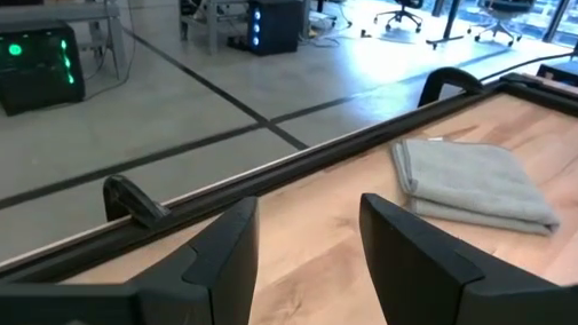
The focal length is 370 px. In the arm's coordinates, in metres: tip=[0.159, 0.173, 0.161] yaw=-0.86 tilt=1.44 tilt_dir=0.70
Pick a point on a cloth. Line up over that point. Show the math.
Cloth: pixel (467, 183)
Spot straight below the gripper: below the picture
Gap right in the picture ≈ 0.217 m
Gap up in the picture ≈ 0.254 m
Picture right, in the arm's axes = (cos(yaw), sin(yaw)) = (cos(-0.86), sin(-0.86)) = (0.652, -0.758)
Picture up, in the arm's axes = (-sin(yaw), cos(yaw)) = (0.758, 0.652)
Move = gap right · picture right + gap up · picture up = 0.217 · (0.652, -0.758) + 0.254 · (0.758, 0.652) = (0.334, 0.001) m
New position = tip + move = (0.159, 0.173) + (0.334, 0.001) = (0.493, 0.174) m
Distance to move = √(0.334² + 0.001²) = 0.334 m
Lined up to begin with (within 0.02 m)? 0.334 ≥ 0.02, so no
